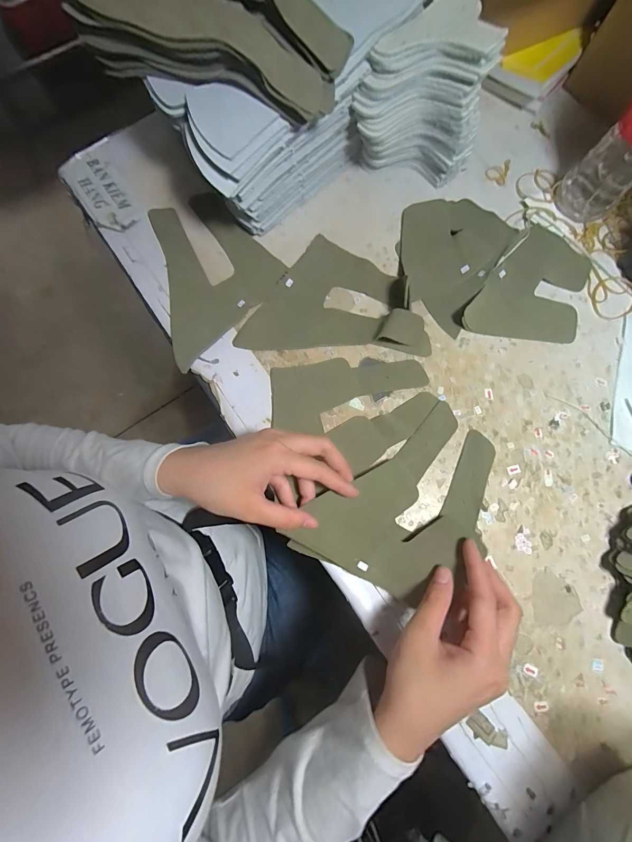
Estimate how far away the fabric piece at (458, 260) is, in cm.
35.9
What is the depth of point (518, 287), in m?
0.347
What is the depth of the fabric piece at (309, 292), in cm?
34.5
